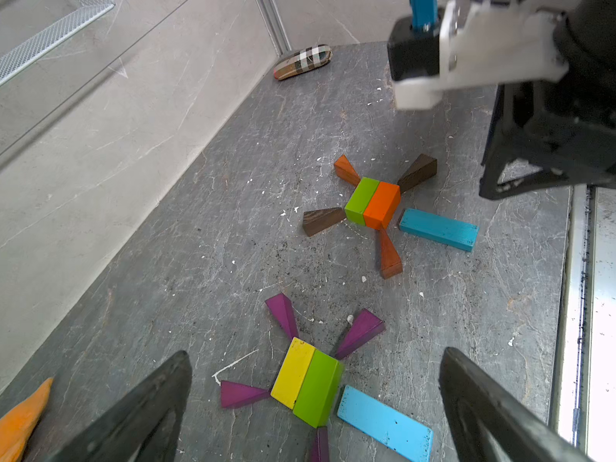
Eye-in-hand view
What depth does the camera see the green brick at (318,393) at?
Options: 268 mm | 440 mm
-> 268 mm
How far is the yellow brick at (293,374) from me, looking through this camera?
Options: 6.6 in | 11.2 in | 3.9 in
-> 11.2 in
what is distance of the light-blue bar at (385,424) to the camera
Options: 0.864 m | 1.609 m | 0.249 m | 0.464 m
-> 0.249 m
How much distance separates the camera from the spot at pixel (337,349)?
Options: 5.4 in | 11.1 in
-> 11.1 in
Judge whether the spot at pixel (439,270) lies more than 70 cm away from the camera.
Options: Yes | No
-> No
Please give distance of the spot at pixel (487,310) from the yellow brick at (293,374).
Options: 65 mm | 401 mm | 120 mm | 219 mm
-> 219 mm
